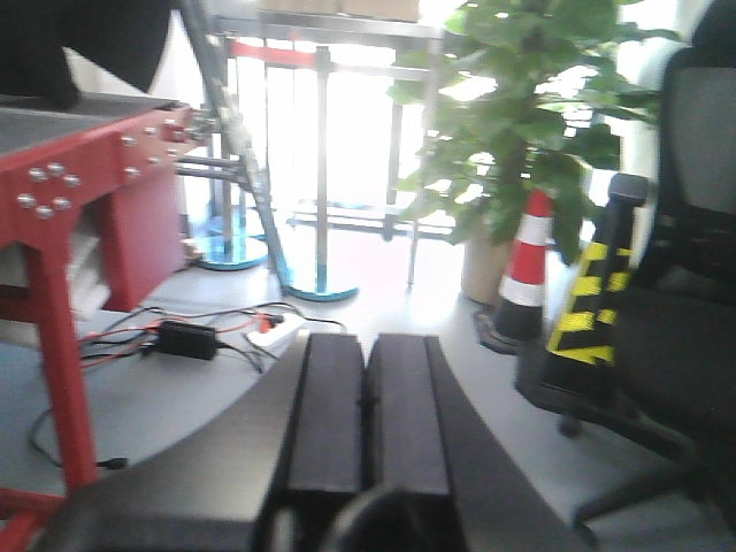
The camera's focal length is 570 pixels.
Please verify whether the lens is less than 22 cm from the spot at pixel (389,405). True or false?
True.

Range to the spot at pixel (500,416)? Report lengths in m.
1.471 m.

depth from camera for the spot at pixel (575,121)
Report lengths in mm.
Its depth is about 1761 mm.

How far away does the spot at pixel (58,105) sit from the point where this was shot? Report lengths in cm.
It's roughly 106.3 cm from the lens.

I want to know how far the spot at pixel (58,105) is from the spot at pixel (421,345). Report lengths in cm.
Approximately 114.9 cm.

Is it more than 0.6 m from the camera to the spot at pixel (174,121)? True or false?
True.

